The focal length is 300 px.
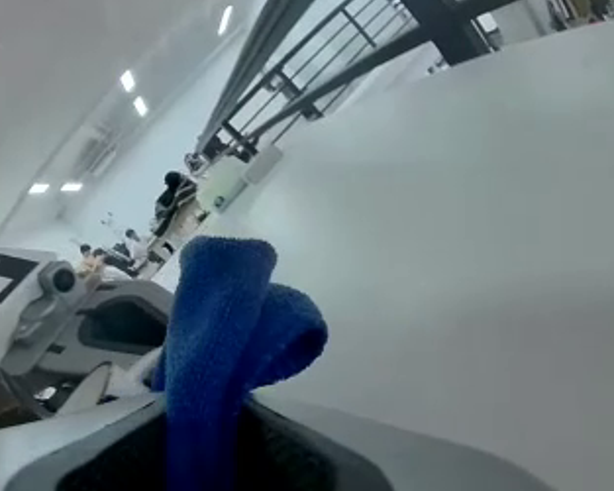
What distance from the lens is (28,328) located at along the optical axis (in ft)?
0.428

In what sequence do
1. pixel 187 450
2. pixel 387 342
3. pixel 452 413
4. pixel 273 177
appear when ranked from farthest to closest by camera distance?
pixel 273 177
pixel 387 342
pixel 452 413
pixel 187 450

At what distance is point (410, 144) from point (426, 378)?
225mm

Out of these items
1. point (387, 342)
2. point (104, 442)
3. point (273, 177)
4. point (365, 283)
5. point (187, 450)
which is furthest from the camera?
point (273, 177)

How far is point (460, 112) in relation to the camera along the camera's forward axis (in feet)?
0.874

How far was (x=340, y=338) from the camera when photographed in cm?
18.9

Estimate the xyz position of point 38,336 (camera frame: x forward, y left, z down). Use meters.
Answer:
(0.133, 0.167, 0.061)

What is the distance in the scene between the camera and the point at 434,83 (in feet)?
1.134

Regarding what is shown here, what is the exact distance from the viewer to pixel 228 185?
2.154 feet

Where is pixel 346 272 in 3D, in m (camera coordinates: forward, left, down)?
(0.233, -0.030, 0.020)

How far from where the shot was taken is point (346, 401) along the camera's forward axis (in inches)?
6.01

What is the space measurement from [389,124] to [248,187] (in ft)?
1.215

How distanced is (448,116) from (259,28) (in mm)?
616

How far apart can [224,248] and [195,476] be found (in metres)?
0.077

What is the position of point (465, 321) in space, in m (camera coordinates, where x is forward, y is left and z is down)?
(0.143, -0.078, 0.035)

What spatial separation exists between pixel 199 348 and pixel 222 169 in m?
0.629

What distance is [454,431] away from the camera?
11.0cm

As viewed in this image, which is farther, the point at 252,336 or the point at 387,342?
the point at 387,342

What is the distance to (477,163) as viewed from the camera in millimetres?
209

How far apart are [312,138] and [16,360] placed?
563 millimetres

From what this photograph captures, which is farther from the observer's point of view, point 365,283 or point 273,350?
point 365,283

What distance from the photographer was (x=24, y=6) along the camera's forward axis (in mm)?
1612

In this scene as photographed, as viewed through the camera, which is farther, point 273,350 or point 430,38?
point 430,38
